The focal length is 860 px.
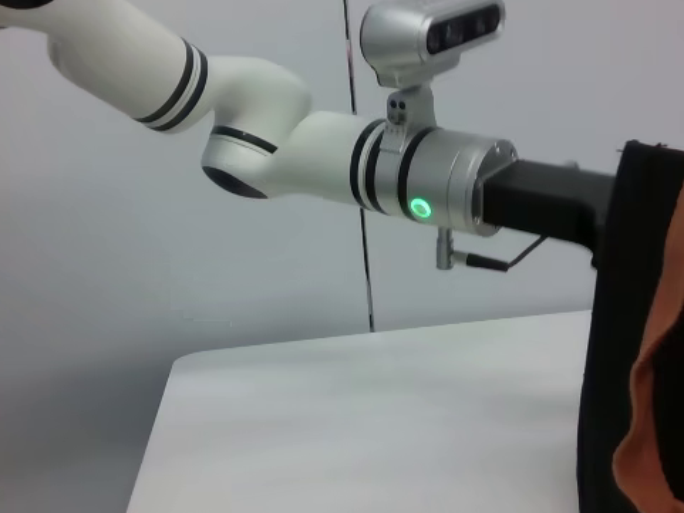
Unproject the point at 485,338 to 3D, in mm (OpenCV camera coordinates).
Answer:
(131, 75, 791)

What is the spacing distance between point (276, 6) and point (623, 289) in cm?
51.2

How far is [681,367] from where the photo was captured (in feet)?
1.157

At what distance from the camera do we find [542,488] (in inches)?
19.89

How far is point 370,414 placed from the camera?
0.633 m

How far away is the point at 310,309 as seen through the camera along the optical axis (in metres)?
0.851

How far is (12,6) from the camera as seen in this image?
43.8 centimetres

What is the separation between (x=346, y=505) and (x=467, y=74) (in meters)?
0.465

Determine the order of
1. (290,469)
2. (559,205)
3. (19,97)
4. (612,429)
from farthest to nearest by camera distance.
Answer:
(19,97) → (290,469) → (559,205) → (612,429)

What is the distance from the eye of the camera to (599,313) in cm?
39.9

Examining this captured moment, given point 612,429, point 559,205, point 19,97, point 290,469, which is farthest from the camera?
point 19,97

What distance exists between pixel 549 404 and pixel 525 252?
0.196m

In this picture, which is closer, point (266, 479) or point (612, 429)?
point (612, 429)

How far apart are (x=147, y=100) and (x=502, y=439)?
1.037ft

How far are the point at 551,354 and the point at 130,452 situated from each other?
424 mm

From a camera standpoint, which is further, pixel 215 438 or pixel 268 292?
pixel 268 292

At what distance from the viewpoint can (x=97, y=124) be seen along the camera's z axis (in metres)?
0.803

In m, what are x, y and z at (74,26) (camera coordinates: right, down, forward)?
(-0.148, -0.128, 0.474)

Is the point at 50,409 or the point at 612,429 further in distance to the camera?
the point at 50,409

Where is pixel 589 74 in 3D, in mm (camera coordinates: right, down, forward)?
(239, -176, 834)

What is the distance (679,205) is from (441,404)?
0.325 meters

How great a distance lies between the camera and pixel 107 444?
863mm

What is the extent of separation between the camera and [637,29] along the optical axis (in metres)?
0.830
